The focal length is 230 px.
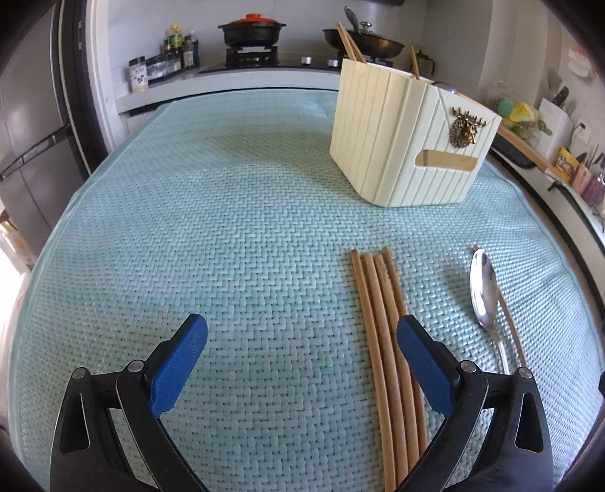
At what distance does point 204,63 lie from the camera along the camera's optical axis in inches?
30.08

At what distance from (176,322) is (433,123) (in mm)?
235

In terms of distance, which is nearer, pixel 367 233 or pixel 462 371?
pixel 462 371

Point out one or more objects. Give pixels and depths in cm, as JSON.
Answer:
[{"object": "woven teal mat", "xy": [227, 235], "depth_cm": 17.7}]

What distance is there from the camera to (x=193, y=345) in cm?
9.2

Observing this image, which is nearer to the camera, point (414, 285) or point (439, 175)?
point (414, 285)

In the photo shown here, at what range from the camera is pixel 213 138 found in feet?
0.961

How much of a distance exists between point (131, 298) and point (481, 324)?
261 millimetres

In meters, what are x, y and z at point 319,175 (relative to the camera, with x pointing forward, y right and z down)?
(0.239, 0.020, -0.079)

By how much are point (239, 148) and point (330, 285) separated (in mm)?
219

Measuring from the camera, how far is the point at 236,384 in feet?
0.357

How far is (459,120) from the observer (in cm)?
14.0

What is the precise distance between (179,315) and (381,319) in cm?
12.8

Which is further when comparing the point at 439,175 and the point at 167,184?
the point at 167,184

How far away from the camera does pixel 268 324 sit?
134 millimetres

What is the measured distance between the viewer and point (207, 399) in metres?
0.101

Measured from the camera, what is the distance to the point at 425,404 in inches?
3.97

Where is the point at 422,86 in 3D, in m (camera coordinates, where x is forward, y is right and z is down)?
(0.118, 0.086, -0.116)
